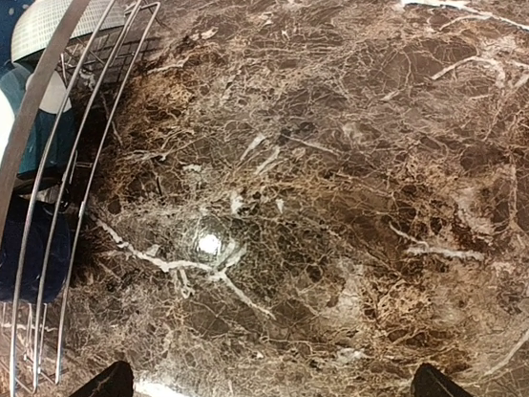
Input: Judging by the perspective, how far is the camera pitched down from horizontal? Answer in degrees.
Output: 66
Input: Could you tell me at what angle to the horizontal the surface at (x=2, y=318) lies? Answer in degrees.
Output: 1
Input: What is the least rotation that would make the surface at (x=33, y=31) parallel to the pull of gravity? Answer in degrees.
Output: 64
